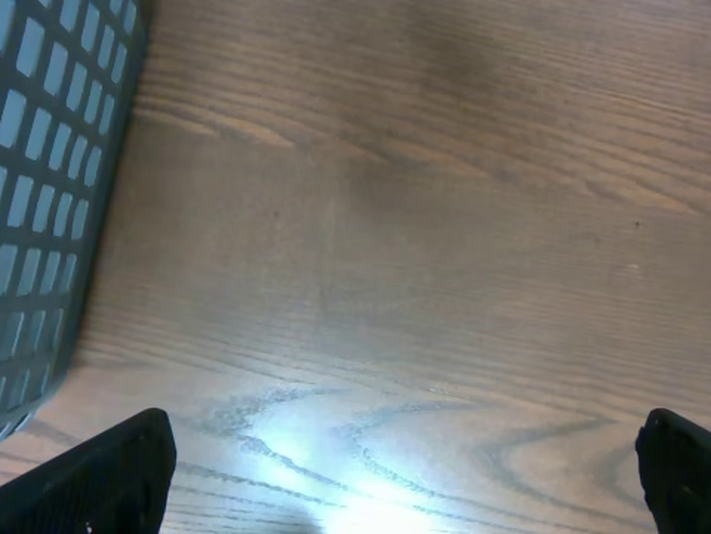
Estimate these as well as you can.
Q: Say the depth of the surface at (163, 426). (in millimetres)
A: 98 mm
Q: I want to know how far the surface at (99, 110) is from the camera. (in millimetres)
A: 328 mm
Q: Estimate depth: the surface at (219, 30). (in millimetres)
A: 399 mm
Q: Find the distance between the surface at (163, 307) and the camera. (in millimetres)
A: 384 mm
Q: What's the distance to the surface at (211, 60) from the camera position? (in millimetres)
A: 397 mm
